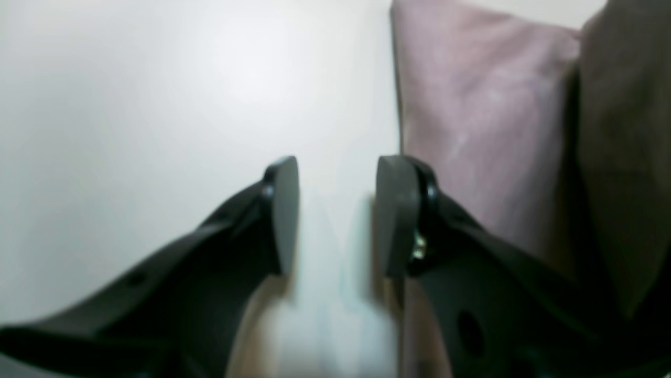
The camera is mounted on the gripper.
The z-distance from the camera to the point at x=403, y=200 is 8 centimeters.
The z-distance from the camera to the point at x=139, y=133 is 11 centimeters.
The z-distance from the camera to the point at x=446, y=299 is 8 centimeters.
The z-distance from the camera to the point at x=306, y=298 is 12 centimeters.
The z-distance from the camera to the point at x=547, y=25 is 14 centimeters.
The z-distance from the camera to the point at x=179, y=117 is 12 centimeters.
